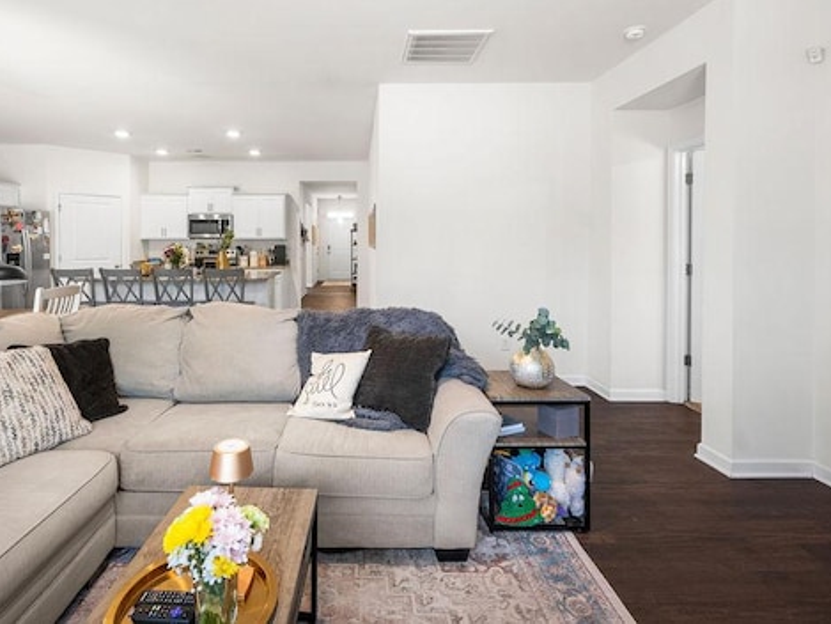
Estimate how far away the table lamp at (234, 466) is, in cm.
126.7
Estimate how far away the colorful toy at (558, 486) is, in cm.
225.8
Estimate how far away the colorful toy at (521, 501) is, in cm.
222.1
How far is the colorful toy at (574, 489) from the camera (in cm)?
225.0
